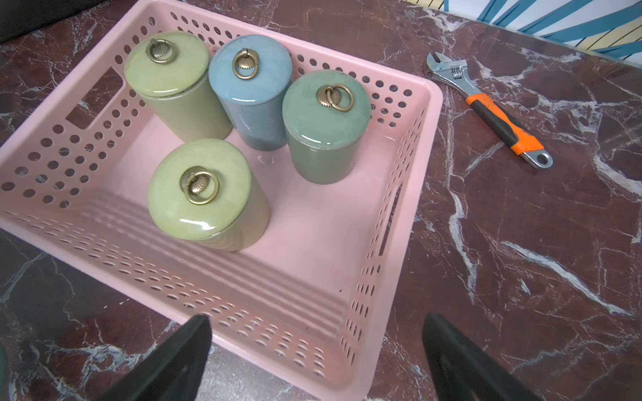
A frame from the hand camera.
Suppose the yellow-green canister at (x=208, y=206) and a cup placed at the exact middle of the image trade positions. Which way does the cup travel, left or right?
left
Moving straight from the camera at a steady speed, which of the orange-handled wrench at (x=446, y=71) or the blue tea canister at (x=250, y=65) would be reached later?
the orange-handled wrench
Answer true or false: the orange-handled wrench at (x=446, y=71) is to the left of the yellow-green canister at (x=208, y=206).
false
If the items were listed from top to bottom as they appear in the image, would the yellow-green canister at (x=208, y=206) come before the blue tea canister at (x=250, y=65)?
no
